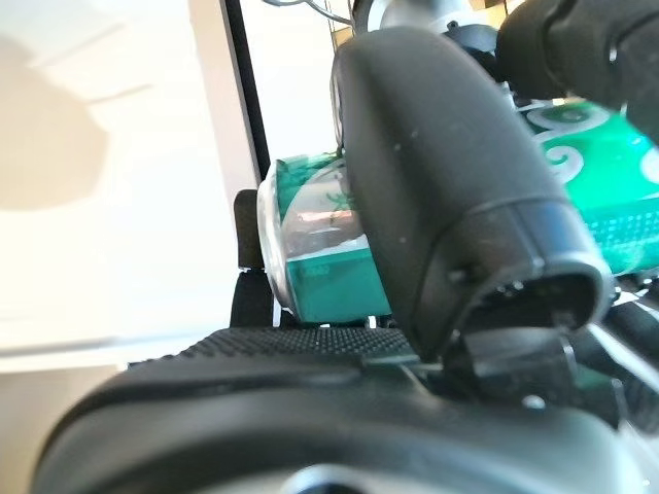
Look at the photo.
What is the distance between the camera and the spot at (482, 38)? About 16.3 cm.
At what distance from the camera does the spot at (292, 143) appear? About 31.2 cm.
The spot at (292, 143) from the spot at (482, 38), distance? About 18.8 cm.
